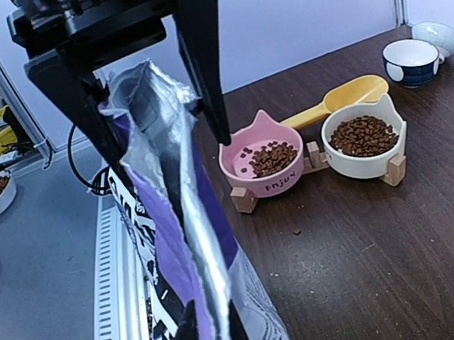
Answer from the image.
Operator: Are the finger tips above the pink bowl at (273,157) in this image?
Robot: No.
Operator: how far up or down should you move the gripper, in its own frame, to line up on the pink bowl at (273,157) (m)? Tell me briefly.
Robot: You'd move 0.151 m down.
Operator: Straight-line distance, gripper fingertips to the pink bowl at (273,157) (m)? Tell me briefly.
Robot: The pink bowl at (273,157) is 0.424 m away.
